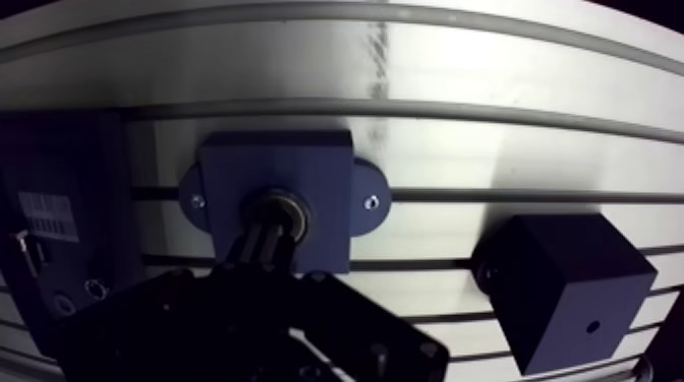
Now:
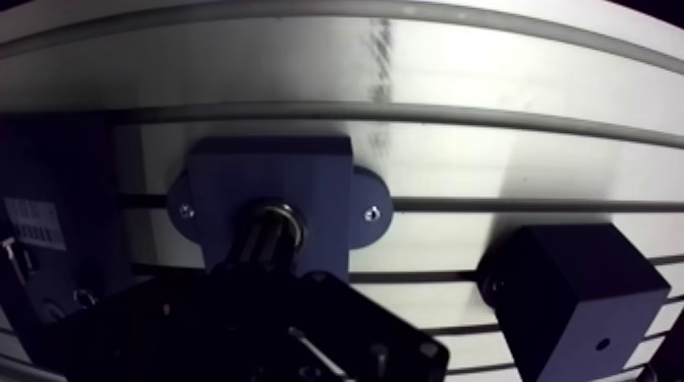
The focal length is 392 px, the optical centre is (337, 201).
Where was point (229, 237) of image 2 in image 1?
[238, 225]
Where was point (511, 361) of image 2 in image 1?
[507, 348]
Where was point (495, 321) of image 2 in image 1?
[490, 309]
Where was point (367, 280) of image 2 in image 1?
[368, 268]
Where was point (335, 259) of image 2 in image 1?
[337, 247]
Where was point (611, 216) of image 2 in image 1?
[600, 207]
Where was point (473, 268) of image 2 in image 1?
[468, 256]
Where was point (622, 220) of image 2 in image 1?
[611, 211]
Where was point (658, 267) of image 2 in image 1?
[648, 257]
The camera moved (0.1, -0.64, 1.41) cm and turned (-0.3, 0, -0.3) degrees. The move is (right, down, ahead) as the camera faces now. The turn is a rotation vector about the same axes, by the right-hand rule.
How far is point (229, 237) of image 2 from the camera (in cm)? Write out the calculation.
Match in image 1: (238, 225)
Lens distortion: small
With the camera's turn undone = (238, 225) rotated by (0.3, 0, 0.3) degrees = (238, 222)
Shift in y = 222 - 237 = -15 px
Pixels from centre = 222 - 201 = 21 px
Depth = (focal length * move down - pixels from centre * move ahead) / shift = (392 * (-0.64) - 21 * 1.41) / (-15) = (-250.88 - 29.61) / (-15) = -280.49 / (-15) = 18.7 cm
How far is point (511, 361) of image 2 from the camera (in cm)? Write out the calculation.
Match in image 1: (507, 348)
Lens distortion: too large to triangulate
Estimated depth ~ 27.4 cm
